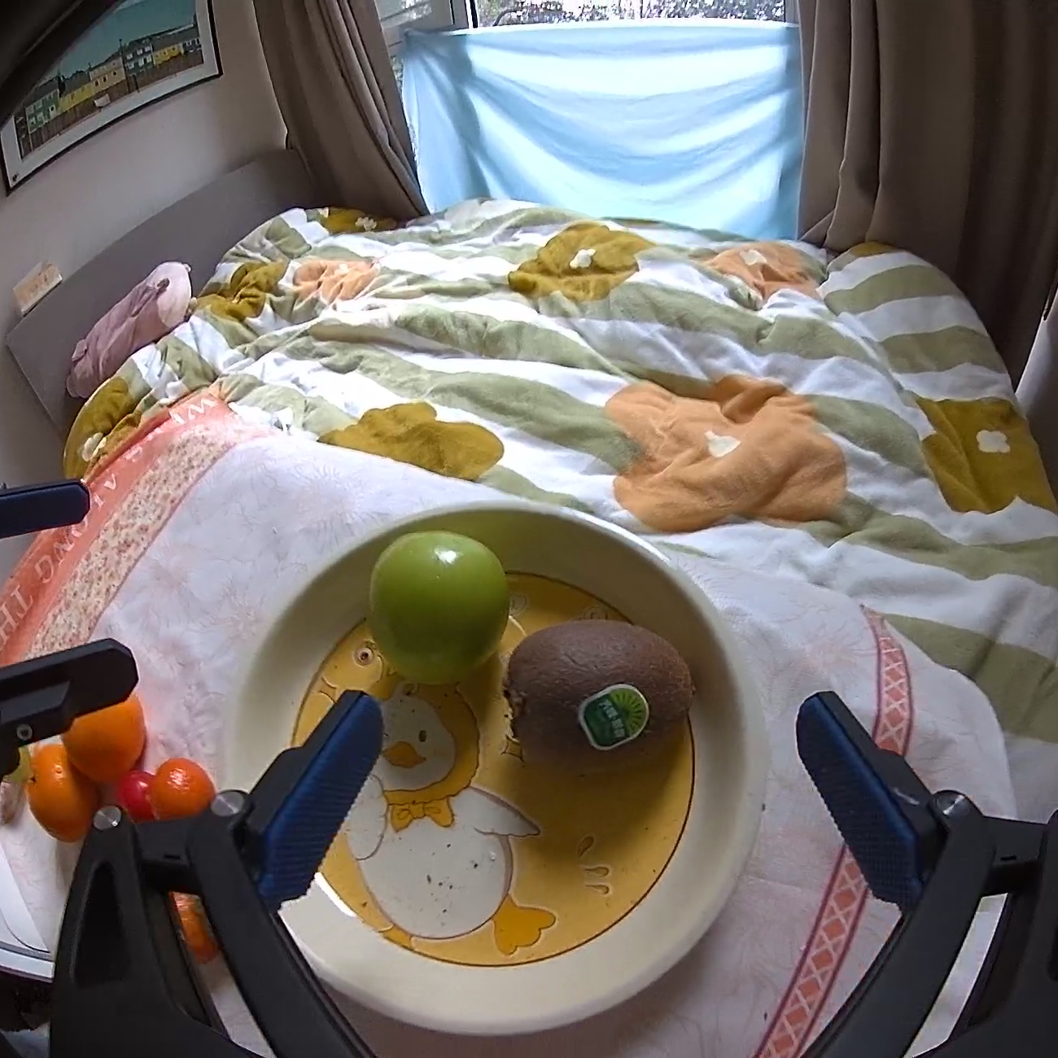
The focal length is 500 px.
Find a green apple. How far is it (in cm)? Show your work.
Position in the image: (439, 605)
Edge pixels: (431, 685), (445, 531)
Apparent size = √((445 − 431)² + (685 − 531)²) = 155 px
Actual size ≈ 5.5 cm
Distance = focal length × actual size / apparent size = 500 × 5.5 / 155 = 17.7 cm
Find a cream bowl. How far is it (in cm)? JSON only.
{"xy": [731, 675], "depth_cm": 15.6}
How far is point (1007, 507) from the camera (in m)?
0.400
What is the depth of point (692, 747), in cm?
16.6
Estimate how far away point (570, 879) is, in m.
0.144
